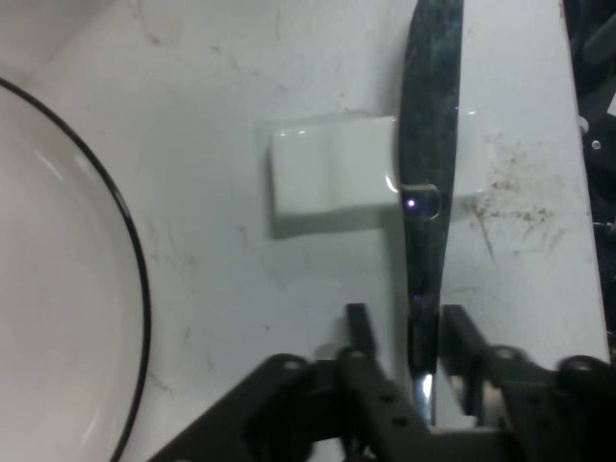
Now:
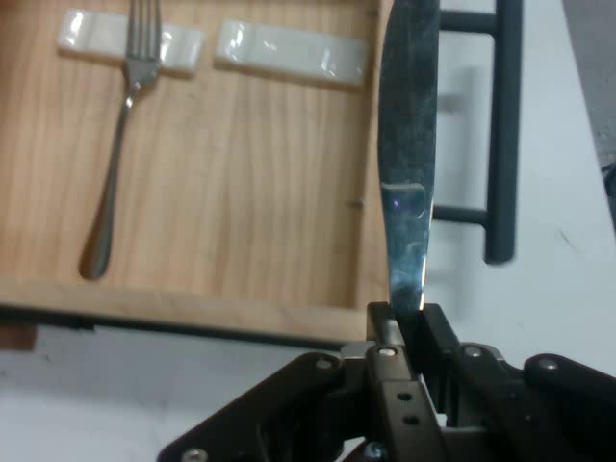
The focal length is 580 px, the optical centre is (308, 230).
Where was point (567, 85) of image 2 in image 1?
out of view
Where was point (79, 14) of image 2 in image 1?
out of view
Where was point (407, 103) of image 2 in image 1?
moved
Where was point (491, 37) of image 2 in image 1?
out of view
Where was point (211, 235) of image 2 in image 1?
out of view
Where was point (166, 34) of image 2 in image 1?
out of view
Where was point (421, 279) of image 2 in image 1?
moved
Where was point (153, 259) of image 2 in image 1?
out of view
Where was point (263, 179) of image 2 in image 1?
out of view
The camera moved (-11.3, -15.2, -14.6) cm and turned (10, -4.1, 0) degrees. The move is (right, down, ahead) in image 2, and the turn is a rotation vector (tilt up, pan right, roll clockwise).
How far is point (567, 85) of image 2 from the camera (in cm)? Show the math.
In image 1: out of view, so can't triangulate
Estimated depth ≈ 42.0 cm
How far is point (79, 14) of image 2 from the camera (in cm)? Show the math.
In image 1: out of view, so can't triangulate
Estimated depth ≈ 45.8 cm
